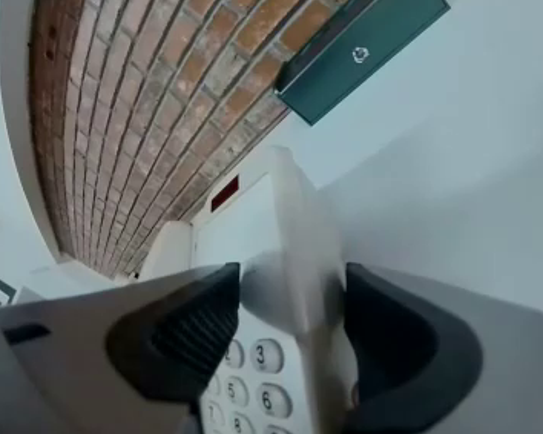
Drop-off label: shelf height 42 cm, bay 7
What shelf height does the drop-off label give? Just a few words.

42 cm

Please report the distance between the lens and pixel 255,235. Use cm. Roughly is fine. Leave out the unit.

11

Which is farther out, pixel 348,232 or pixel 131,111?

pixel 131,111

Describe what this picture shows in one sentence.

A wrist camera view of two dark gripper fingers around a white telephone with a number keypad, with a dark green box on a white surface and a brick wall behind.

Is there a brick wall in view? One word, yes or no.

Yes

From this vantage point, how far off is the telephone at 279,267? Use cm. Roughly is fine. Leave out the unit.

10

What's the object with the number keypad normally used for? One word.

Calling

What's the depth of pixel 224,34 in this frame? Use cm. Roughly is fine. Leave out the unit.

34

